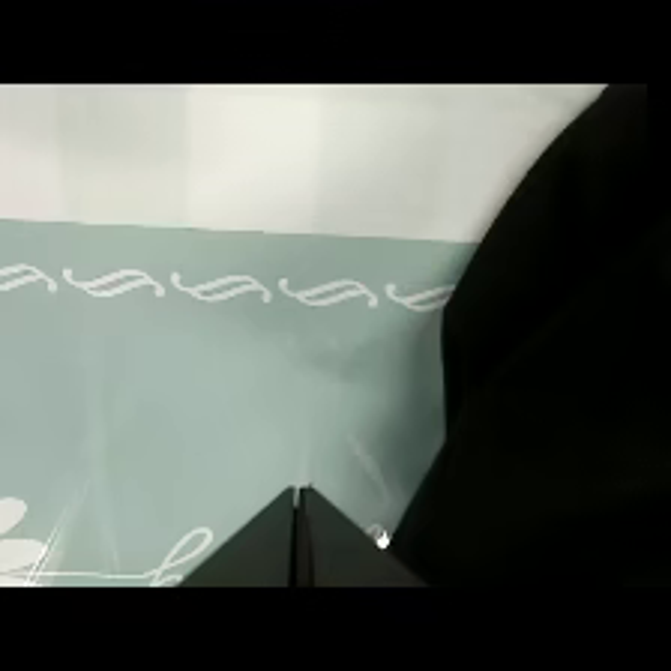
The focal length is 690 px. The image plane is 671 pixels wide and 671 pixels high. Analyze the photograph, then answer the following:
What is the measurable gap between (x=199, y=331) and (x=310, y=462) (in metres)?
0.071

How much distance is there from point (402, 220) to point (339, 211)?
0.023m

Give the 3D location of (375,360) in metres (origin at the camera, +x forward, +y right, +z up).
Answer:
(0.267, 0.033, 0.005)

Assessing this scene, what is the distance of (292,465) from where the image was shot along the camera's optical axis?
281mm

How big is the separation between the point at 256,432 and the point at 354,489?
0.161 feet

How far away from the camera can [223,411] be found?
27.1 cm

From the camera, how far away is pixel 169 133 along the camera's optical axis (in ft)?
0.760

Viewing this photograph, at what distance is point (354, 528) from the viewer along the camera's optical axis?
162 mm

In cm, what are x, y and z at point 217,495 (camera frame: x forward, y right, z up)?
(28.3, -3.1, -5.1)

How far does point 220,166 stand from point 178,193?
1.7 centimetres

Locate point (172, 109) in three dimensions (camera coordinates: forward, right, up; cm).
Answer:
(22.9, -4.0, 8.8)

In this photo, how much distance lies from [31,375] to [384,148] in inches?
6.15

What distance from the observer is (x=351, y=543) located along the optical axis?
5.97 inches

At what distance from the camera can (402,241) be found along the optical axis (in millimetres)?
251

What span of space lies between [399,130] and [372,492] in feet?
0.470

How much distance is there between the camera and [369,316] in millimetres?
261

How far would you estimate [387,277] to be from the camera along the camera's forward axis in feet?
0.838

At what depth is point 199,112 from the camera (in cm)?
22.9
